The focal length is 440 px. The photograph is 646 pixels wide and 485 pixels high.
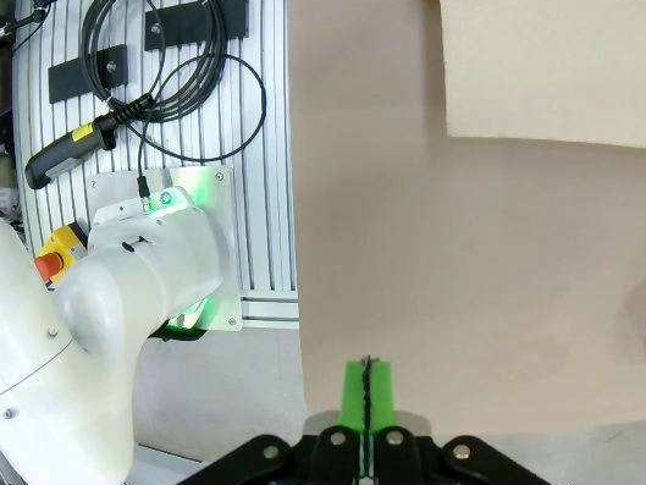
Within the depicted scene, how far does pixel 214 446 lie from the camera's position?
4.952ft

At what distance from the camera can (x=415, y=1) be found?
1.174 ft

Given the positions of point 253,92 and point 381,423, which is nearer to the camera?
point 381,423

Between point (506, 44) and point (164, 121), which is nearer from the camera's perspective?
point (506, 44)

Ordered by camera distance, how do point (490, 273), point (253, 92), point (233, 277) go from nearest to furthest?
point (490, 273)
point (253, 92)
point (233, 277)

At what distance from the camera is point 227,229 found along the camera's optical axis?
0.587m

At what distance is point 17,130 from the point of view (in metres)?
0.597

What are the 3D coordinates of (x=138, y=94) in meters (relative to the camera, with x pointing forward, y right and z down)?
(0.561, -0.263, -0.212)

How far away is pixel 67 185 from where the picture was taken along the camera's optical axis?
0.612 m

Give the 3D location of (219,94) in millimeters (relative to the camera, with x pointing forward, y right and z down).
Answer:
(551, -139, -198)

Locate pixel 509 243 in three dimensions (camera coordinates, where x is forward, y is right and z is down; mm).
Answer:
(403, 183, 0)

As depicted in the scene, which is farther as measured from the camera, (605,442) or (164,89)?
(605,442)

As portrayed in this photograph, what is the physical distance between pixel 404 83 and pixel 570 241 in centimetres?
22.7

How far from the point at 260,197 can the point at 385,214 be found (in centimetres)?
22.1

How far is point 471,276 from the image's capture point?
1.367 feet

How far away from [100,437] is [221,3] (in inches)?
20.18

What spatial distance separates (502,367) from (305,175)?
29.3cm

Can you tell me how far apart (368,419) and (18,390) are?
25.4 cm

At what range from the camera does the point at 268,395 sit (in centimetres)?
140.9

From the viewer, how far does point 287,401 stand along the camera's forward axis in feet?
4.611

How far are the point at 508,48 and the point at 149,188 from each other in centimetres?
45.7

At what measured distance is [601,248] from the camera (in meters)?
0.389

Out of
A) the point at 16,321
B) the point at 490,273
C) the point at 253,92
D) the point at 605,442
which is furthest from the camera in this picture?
the point at 605,442
